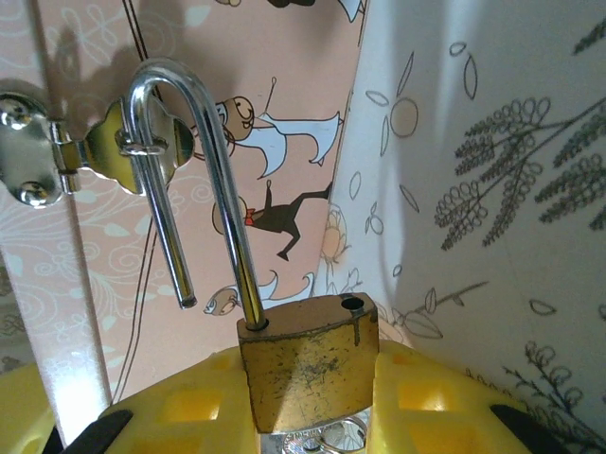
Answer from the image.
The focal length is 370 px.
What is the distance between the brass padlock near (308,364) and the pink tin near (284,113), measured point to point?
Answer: Between the brass padlock near (308,364) and the pink tin near (284,113), the distance is 2.8 inches.
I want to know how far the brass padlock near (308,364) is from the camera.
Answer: The brass padlock near (308,364) has a depth from the camera of 3.2 inches.
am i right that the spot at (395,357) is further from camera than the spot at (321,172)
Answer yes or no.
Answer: no
